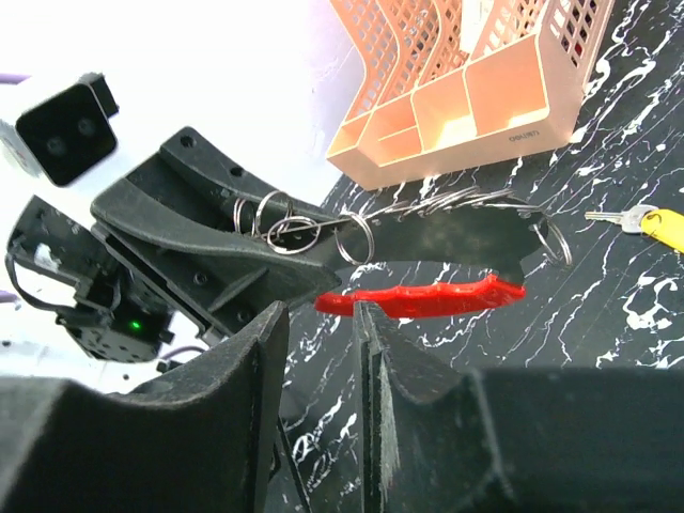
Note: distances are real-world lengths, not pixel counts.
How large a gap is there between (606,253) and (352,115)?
1.426 ft

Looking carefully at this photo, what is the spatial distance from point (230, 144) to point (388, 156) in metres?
0.293

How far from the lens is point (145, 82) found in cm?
64.3

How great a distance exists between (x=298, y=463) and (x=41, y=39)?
660mm

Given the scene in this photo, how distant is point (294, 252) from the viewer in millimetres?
183

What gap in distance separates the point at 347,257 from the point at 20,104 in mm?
159

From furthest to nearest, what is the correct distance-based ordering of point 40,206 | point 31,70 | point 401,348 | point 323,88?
1. point 323,88
2. point 31,70
3. point 40,206
4. point 401,348

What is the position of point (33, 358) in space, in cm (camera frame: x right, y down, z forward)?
(-31.6, 10.0, 42.4)

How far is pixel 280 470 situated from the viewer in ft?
1.563

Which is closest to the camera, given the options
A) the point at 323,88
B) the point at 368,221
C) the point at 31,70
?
the point at 368,221

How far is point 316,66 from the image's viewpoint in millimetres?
720

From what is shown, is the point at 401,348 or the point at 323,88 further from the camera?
the point at 323,88

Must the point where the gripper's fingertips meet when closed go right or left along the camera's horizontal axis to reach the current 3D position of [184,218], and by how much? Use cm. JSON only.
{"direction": "left", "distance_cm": 6.7}

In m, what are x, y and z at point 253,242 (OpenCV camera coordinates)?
(-0.040, -0.008, 0.188)

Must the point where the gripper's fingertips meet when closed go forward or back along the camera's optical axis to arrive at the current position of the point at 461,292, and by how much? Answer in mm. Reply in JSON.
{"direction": "forward", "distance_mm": 26}

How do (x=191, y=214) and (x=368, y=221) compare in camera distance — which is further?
(x=191, y=214)

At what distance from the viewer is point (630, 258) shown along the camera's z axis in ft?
0.988

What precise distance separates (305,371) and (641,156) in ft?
1.389

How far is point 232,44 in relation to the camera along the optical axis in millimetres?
666

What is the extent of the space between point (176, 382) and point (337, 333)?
46.3cm

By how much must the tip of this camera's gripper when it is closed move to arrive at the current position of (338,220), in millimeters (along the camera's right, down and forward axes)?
(6, -34, 33)

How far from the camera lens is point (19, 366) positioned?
0.421 m

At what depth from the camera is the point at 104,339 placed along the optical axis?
1.030ft

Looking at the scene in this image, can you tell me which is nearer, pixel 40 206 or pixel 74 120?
pixel 74 120

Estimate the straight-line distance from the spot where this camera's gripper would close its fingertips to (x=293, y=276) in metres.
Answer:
0.039

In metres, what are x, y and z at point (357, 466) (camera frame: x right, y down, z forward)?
(0.014, 0.195, 0.396)

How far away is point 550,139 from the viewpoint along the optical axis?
1.314 ft
